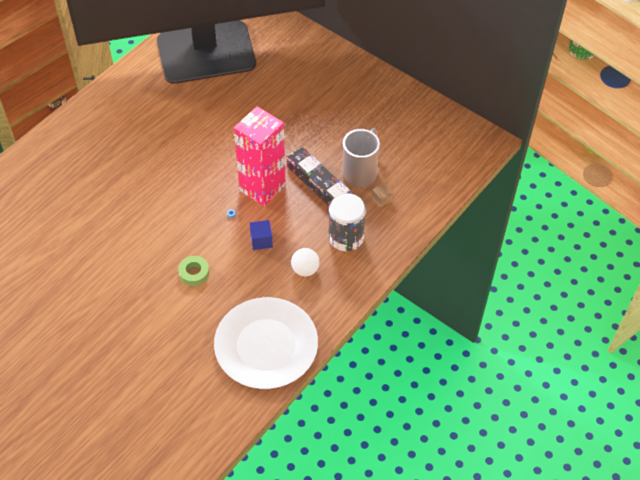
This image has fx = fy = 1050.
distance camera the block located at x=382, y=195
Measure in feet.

7.3

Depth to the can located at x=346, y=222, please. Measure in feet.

6.9

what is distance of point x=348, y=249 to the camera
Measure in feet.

7.2

